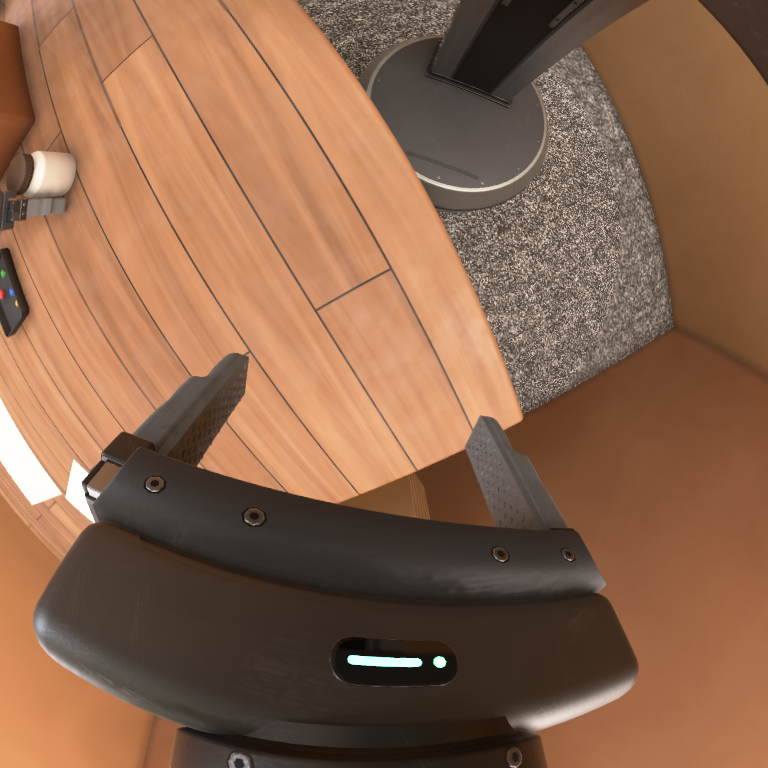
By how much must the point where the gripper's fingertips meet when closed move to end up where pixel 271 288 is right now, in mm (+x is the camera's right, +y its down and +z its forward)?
(-108, -110, 172)

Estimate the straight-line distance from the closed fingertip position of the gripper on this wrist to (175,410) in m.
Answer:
0.084

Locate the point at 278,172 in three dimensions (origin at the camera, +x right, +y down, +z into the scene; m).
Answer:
(-0.105, -0.210, 0.272)

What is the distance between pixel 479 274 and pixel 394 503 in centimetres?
77.2

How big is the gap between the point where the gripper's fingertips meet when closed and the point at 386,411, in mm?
242

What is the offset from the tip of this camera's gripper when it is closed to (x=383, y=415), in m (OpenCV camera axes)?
(0.009, 0.028, 0.243)

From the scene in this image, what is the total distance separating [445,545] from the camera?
0.061 meters

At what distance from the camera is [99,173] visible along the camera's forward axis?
0.240 m

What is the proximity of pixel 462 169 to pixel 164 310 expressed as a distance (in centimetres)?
72.5

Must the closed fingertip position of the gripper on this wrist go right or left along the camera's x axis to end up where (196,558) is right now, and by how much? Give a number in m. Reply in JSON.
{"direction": "left", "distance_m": 0.021}

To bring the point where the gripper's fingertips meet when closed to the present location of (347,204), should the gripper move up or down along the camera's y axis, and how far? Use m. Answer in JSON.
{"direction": "up", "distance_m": 0.186}

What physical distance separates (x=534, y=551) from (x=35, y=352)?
67.1 cm

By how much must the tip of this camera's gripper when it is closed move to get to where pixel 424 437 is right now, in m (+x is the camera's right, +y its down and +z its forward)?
(0.060, 0.057, 0.259)

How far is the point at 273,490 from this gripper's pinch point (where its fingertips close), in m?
0.092

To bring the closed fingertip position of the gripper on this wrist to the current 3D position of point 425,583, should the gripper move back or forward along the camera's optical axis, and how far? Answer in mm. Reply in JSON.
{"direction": "back", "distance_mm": 101}

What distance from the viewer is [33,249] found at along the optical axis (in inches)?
10.28

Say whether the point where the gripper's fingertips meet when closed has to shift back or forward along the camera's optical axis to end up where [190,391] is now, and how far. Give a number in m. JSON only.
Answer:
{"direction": "back", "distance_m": 0.052}

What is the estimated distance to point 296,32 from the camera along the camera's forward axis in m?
0.198

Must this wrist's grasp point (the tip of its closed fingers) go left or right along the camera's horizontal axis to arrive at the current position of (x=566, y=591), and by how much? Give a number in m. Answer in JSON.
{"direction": "right", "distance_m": 0.049}

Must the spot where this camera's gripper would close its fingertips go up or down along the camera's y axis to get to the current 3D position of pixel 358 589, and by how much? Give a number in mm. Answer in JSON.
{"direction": "down", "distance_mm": 24}
